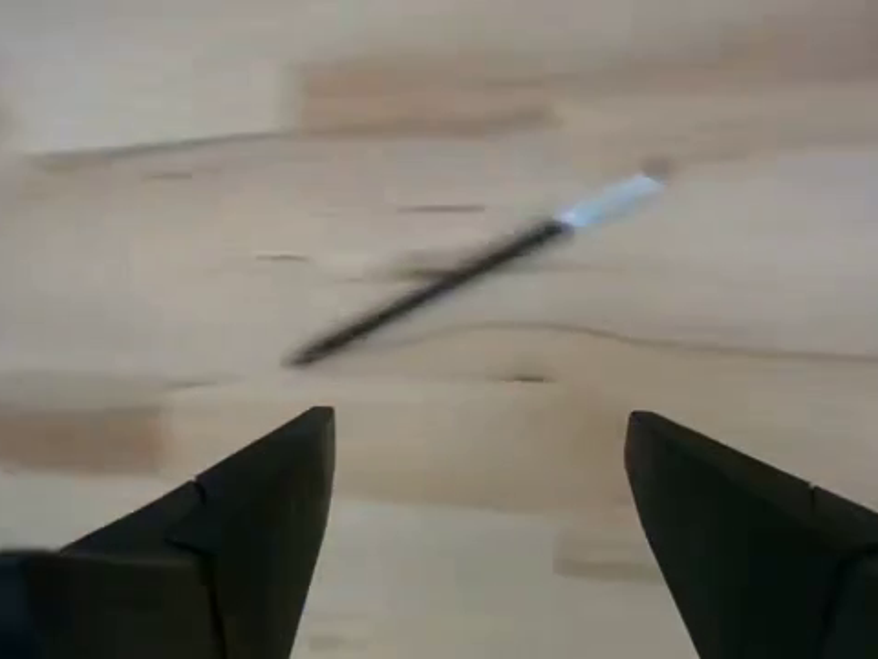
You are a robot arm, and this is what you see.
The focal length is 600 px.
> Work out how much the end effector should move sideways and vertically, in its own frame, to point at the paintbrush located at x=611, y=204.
Right 5 cm and up 3 cm
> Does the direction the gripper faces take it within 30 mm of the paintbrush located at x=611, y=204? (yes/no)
No
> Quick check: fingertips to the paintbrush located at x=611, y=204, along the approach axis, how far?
About 10 cm
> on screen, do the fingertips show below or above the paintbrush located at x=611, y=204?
Below
